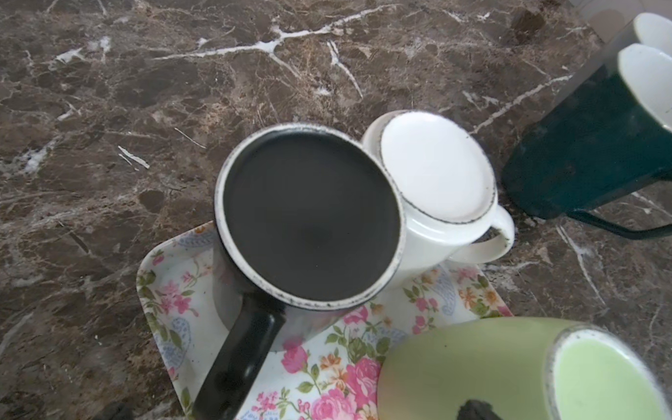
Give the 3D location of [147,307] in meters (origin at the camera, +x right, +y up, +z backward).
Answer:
(-0.104, -0.050, -0.166)

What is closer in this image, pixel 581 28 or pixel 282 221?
pixel 282 221

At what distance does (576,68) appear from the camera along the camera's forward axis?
1.552 feet

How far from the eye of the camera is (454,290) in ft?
0.84

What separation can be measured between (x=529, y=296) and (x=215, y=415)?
262 mm

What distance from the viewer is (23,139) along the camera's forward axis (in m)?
0.20

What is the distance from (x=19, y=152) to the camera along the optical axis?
193 millimetres

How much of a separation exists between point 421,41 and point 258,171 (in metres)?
0.33

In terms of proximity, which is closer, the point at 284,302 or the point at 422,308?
the point at 284,302

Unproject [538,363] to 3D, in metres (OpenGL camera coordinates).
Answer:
(0.073, -0.053, -0.127)

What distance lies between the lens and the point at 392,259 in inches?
5.20

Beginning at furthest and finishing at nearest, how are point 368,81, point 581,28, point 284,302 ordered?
point 581,28 > point 368,81 > point 284,302

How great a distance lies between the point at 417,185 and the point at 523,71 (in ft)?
1.12

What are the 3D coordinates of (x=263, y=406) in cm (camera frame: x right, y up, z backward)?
(-4.1, -10.4, -17.6)

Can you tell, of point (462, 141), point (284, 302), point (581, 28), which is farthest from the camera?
point (581, 28)

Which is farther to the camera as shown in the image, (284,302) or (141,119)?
(141,119)

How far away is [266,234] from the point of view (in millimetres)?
121

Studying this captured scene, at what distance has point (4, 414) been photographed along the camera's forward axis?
5.37 inches

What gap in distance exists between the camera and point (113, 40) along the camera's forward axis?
0.843 feet

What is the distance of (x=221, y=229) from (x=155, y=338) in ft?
0.30

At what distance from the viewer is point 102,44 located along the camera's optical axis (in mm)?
252

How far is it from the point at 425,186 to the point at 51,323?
0.702 feet

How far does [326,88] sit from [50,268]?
0.25 meters
